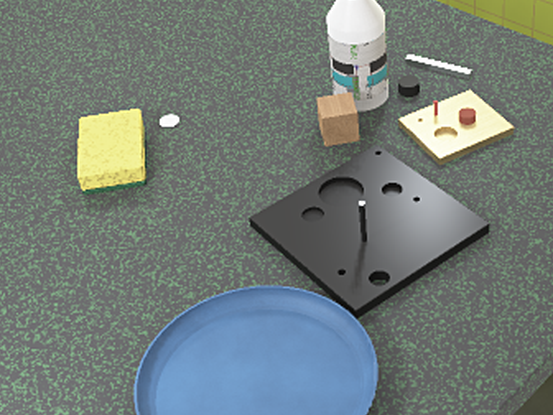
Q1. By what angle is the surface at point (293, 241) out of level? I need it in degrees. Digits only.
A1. 1

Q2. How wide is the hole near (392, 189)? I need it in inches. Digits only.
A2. 0.8

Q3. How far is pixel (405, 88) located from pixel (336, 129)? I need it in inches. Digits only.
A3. 4.3

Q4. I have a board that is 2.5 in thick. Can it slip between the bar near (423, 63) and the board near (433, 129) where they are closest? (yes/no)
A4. no

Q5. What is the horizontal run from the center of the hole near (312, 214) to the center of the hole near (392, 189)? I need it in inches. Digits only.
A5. 3.3

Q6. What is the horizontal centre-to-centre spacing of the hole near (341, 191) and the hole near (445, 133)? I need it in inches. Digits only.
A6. 5.6

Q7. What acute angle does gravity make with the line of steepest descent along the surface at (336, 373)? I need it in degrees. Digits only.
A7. 90

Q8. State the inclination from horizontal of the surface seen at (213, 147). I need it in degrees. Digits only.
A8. 0

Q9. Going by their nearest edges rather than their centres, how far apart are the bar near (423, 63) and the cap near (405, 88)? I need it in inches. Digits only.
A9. 1.5

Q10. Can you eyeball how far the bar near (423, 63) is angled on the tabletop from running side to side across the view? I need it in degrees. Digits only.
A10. 32

